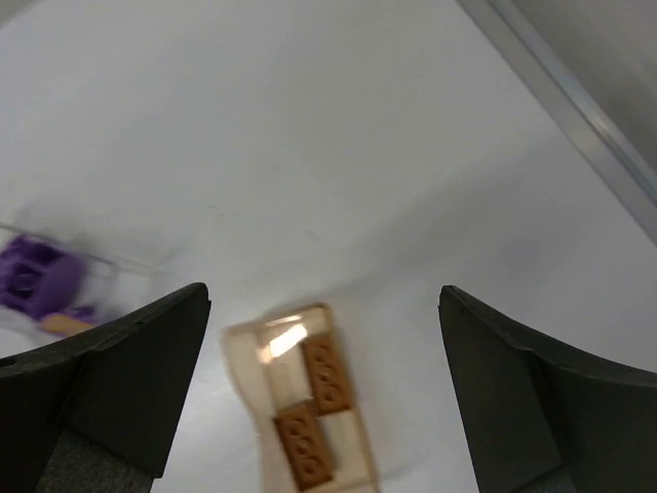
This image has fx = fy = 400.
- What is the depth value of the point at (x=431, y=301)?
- About 34.4cm.
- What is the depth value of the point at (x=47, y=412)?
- About 6.9cm.
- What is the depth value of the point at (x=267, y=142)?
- About 37.4cm.
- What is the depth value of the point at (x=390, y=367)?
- About 34.1cm.
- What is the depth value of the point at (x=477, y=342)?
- About 10.9cm.
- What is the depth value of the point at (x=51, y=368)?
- About 7.4cm.
